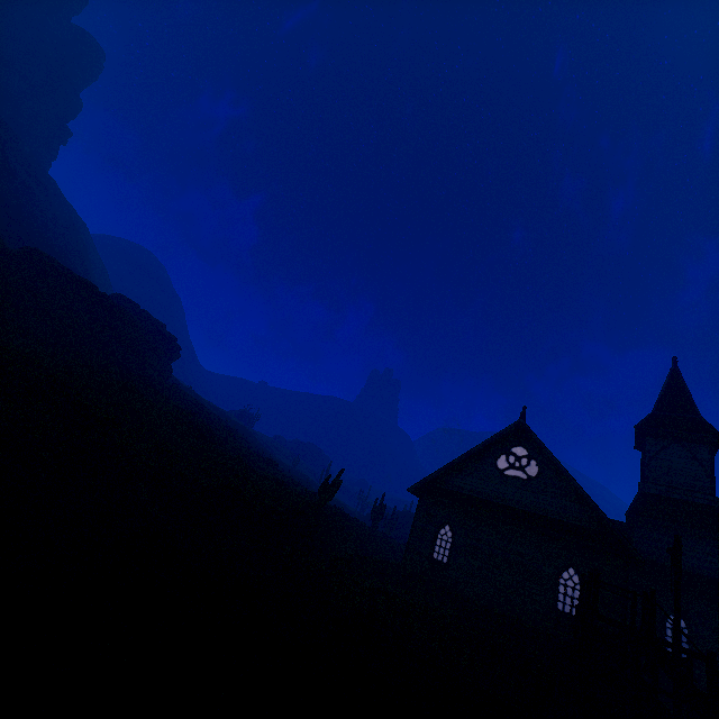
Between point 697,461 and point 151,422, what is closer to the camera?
point 151,422

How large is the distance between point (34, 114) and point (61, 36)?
1548cm

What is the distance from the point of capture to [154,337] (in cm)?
4009

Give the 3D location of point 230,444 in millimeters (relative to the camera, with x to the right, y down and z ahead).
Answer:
(-10287, 6783, 28750)

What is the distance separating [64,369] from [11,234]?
33.0 meters

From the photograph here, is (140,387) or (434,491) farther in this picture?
(140,387)

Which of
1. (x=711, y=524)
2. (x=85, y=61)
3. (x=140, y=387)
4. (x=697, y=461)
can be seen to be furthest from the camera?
(x=85, y=61)

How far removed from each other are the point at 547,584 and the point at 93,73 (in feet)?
293

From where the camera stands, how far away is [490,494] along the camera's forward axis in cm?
1964

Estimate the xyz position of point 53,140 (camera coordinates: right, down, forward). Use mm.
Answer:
(-46809, -33411, 54969)

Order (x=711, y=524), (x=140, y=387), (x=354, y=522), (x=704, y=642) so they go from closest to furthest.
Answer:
(x=704, y=642) → (x=711, y=524) → (x=140, y=387) → (x=354, y=522)

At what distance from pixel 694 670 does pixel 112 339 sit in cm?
4235

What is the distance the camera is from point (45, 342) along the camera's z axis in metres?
22.5

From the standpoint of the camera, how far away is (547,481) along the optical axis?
18.5 meters

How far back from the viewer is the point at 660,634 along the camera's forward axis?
704 inches

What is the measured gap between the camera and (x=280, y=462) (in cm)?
5453

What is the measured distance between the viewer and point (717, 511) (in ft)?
63.1

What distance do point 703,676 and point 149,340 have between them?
151 ft

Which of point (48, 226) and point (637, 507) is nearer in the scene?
point (637, 507)

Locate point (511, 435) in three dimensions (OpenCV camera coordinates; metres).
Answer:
(8.57, 4.27, 20.23)

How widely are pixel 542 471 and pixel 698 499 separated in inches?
369

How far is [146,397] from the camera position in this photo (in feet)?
81.8

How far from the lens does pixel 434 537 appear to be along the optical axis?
20.0m
